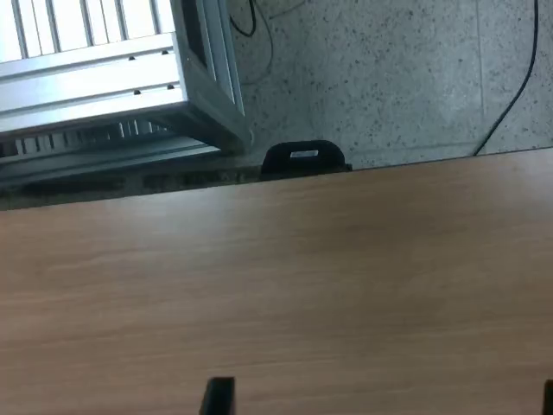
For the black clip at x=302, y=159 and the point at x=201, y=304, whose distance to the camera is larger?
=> The black clip at x=302, y=159 is further.
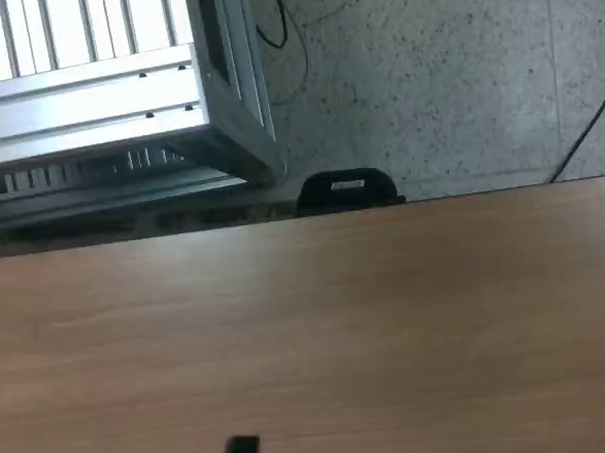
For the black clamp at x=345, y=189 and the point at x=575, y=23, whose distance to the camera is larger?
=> The point at x=575, y=23 is further.
